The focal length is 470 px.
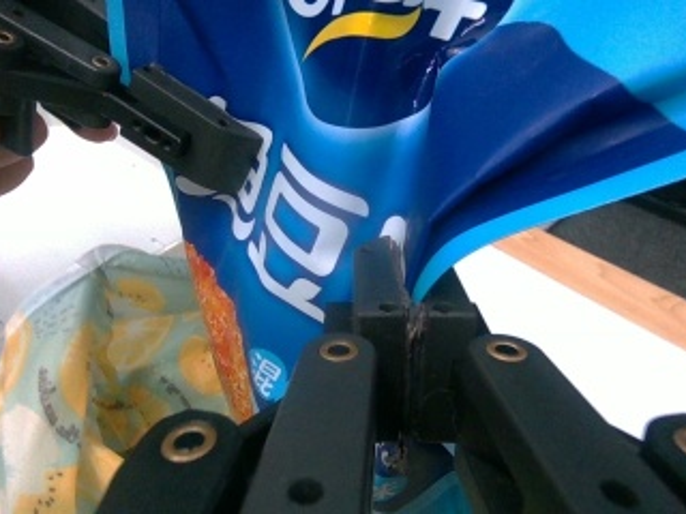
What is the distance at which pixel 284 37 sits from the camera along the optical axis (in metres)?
0.11

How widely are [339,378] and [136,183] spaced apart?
0.44m

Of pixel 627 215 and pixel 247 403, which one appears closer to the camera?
pixel 247 403

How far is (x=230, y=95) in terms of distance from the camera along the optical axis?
12.8cm

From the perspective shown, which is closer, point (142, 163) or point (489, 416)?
point (489, 416)

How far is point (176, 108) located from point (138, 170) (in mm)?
386

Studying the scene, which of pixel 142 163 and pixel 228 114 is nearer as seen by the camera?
pixel 228 114

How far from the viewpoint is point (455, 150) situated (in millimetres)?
92

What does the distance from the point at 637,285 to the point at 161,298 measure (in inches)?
15.46

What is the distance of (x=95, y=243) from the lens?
0.38m

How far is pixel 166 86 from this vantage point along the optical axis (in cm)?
12.6

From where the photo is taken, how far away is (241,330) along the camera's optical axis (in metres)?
0.17

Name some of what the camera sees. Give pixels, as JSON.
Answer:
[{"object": "film", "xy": [496, 204]}]

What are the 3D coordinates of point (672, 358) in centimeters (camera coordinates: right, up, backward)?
(22.9, -7.1, -32.0)

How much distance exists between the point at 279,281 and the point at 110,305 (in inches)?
3.95

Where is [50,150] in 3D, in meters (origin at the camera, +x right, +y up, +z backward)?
(-0.304, 0.110, -0.484)

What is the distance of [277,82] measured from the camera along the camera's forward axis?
116 mm

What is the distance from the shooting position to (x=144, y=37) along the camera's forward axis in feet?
0.44
